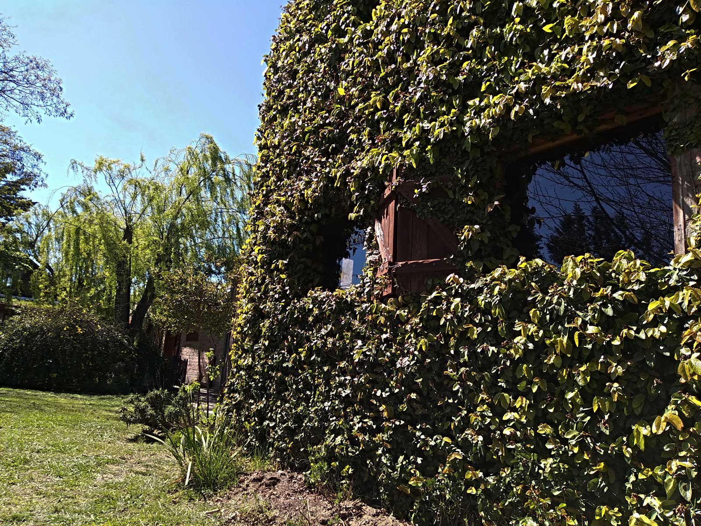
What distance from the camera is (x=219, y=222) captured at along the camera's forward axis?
1767 cm

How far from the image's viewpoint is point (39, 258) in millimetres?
17891

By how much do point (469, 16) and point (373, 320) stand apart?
279 centimetres

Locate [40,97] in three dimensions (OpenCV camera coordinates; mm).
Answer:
(-10423, -5584, 16375)

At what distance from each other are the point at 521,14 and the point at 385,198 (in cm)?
191

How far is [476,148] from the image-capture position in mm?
3959

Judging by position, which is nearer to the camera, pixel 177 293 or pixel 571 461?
pixel 571 461

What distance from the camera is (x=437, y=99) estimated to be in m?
4.28

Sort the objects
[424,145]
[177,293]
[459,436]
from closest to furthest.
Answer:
[459,436] < [424,145] < [177,293]

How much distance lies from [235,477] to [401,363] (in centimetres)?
210

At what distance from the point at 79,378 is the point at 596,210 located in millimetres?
14462

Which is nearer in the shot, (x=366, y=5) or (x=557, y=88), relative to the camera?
(x=557, y=88)

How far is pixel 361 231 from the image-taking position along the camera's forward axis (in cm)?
585

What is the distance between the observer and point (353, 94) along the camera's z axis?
534cm

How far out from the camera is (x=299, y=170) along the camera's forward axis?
6.12m

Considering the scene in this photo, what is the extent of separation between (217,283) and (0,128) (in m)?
9.16

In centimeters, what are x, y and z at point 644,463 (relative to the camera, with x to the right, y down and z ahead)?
(165, 112, 272)

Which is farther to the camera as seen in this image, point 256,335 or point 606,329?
point 256,335

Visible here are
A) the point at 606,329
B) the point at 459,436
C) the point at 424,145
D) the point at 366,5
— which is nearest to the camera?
the point at 606,329

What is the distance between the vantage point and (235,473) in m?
4.85

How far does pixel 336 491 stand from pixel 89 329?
40.8ft

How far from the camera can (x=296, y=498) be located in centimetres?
423

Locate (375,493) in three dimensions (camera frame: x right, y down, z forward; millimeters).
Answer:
(212, 1975, 4164)
